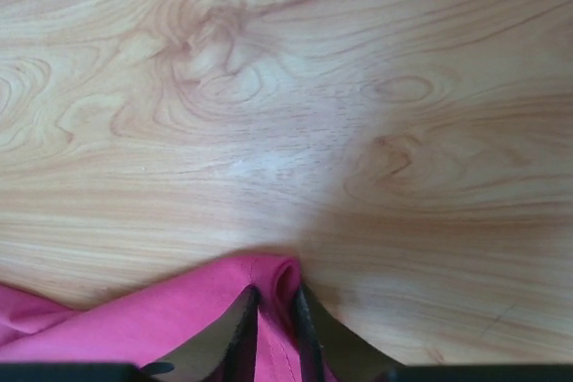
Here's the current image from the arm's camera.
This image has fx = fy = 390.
> Is the fingertip distance to the cloth at pixel 10,325 shorter than 11 centimetres? True or false?
false
